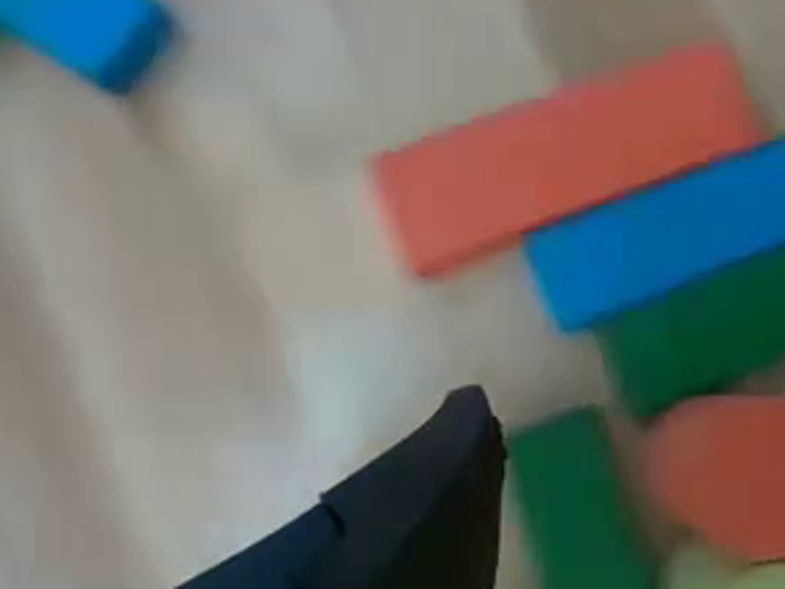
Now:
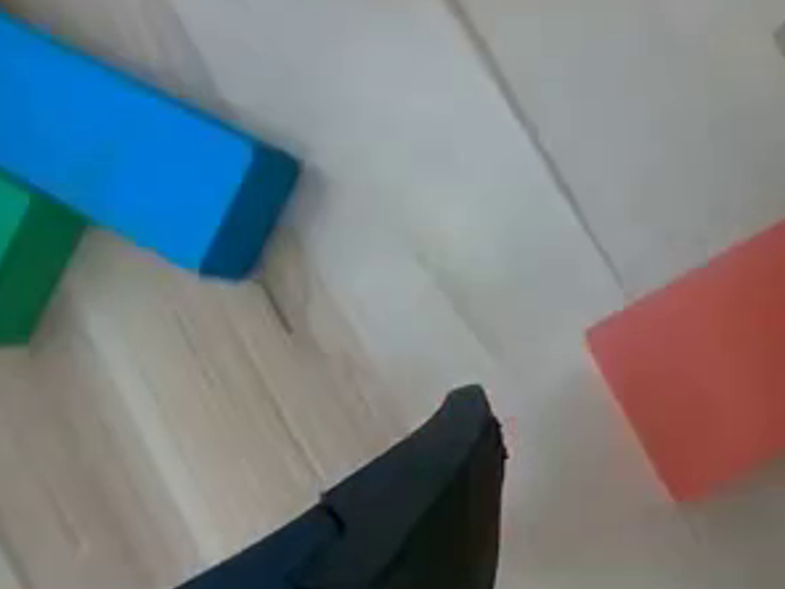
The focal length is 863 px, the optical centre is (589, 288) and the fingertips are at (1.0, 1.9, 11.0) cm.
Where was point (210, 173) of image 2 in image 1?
[109, 12]
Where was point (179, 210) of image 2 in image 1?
[80, 33]
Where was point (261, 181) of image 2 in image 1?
[149, 25]
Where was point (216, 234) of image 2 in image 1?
[109, 55]
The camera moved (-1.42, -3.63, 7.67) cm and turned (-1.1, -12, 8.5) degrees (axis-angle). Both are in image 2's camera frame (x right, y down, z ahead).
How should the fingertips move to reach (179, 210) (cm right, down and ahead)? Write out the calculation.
Same point in image 1: (80, 33)
Lens distortion: small
Corrected for the turn = (80, 33) rotated by (1.1, 12, -8.5) degrees = (268, 99)
Disparity in y = 99 - 210 = -111 px
Pixels from centre = 99 - 288 = -189 px
Depth = (focal length · move down - pixels from centre · move ahead) / disparity = (863 · (-3.63) - (-189) · 7.67) / (-111) = (-3132.69 - (-1449.63)) / (-111) = -1683.06 / (-111) = 15.2 cm
Right of the camera = (x - centre x) · depth / focal length = (179 - 589) · 15.2 / 863 = -7.2 cm
Down from the camera = (y - centre y) · depth / focal length = (210 - 288) · 15.2 / 863 = -1.4 cm
Offset = (right, down, depth) - fingertips = (-7.2, -1.4, 15.2) - (1.0, 1.9, 11.0) = (-8.2, -3.3, 4.2) cm
Is that point where the fingertips would close? no
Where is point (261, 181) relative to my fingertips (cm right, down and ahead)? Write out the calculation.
Same point in image 1: (149, 25)
Lens distortion: small
Corrected for the turn = (149, 25) rotated by (1.1, 12, -8.5) degrees = (324, 79)
Disparity in y = 79 - 181 = -102 px
Pixels from centre = 79 - 288 = -209 px
Depth = (focal length · move down - pixels from centre · move ahead) / disparity = (863 · (-3.63) - (-209) · 7.67) / (-102) = (-3132.69 - (-1603.03)) / (-102) = -1529.66 / (-102) = 15.0 cm
Right of the camera = (x - centre x) · depth / focal length = (261 - 589) · 15.0 / 863 = -5.7 cm
Down from the camera = (y - centre y) · depth / focal length = (181 - 288) · 15.0 / 863 = -1.9 cm
Offset = (right, down, depth) - fingertips = (-5.7, -1.9, 15.0) - (1.0, 1.9, 11.0) = (-6.7, -3.8, 4.0) cm
Is that point where the fingertips would close? no
